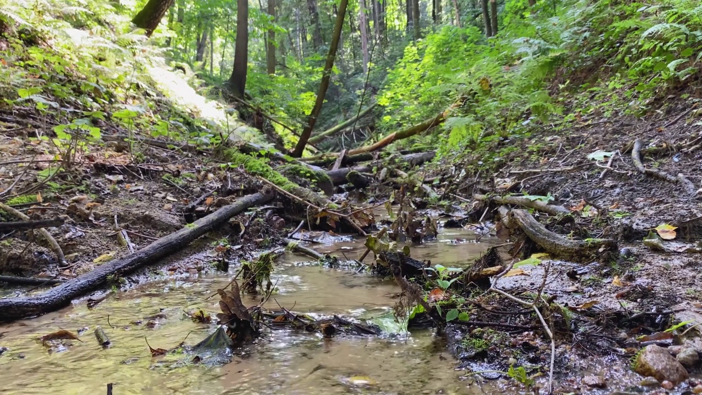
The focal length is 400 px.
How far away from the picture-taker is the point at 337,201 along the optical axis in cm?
754

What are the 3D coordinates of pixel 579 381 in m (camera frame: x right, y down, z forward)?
(1.06, 0.85, 1.84)

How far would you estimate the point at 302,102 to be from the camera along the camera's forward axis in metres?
14.6

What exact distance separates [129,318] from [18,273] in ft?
4.70

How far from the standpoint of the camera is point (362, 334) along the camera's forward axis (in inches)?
101

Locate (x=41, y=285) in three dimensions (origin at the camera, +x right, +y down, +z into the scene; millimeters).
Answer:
(-2546, 719, 3266)

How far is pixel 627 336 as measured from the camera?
2156 millimetres

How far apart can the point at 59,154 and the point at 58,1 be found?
540 centimetres

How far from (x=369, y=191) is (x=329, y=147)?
31.4 feet

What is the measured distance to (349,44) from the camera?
1043 inches

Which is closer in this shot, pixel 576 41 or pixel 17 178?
pixel 17 178

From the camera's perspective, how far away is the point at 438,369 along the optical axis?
2.09 metres

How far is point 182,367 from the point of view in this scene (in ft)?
6.98

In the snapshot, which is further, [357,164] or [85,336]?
[357,164]

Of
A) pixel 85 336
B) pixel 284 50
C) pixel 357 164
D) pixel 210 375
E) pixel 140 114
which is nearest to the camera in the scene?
pixel 210 375

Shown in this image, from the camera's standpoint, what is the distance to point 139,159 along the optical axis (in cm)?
579

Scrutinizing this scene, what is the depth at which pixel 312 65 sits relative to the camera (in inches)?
866

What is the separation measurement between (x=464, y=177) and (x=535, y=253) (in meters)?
4.12

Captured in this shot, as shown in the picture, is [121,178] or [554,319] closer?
[554,319]

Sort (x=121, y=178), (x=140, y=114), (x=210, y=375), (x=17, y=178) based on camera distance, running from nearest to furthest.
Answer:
(x=210, y=375)
(x=17, y=178)
(x=121, y=178)
(x=140, y=114)

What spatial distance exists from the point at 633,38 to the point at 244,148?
7.40m

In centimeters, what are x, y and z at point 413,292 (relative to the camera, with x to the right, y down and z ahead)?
(39, 60, 251)

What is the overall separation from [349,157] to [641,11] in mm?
7081
